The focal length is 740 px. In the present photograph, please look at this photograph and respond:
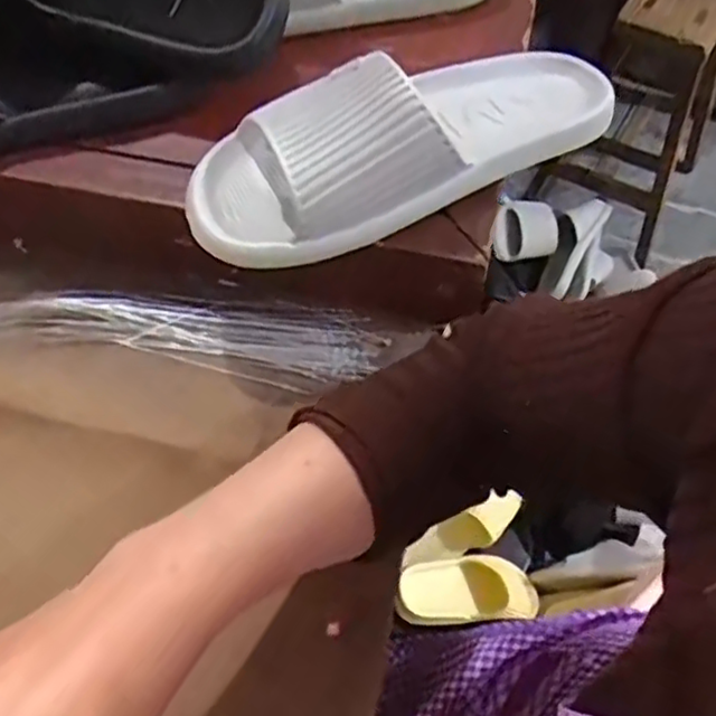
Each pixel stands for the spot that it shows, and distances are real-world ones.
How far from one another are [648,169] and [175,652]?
1.385 meters

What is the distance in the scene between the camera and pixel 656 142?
1.752m

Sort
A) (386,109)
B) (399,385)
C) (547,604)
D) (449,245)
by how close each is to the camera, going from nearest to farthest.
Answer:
(399,385)
(386,109)
(449,245)
(547,604)

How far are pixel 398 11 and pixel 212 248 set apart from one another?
0.879 feet

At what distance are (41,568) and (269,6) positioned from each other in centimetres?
35.4

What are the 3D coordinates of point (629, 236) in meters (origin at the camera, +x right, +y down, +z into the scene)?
(0.581, -0.260, 1.582)

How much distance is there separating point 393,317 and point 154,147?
186mm

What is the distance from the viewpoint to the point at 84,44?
1.551 ft

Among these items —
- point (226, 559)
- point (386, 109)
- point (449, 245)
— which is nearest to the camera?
point (226, 559)

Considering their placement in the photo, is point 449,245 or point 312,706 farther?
point 449,245

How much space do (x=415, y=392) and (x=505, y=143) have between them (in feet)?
0.655

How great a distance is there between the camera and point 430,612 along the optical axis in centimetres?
103.1

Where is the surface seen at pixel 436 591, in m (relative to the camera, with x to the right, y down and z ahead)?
(0.111, 0.329, 1.041)

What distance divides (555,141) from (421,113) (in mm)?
118

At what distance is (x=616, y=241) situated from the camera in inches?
63.08

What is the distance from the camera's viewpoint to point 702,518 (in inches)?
7.95

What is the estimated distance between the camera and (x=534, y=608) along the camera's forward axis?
1.088 metres

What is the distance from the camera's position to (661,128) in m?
1.700

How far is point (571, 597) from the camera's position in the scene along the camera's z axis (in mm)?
1132

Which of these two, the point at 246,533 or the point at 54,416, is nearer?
the point at 246,533

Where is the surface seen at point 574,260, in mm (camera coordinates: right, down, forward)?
(425, -192, 1452)

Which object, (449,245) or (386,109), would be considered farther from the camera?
(449,245)

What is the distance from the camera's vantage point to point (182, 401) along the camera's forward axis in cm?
43.7
